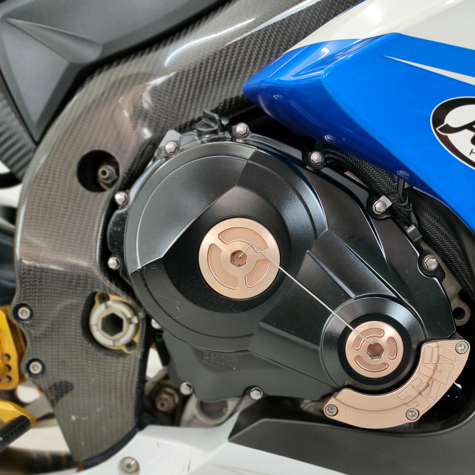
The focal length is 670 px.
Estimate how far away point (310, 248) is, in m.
0.480
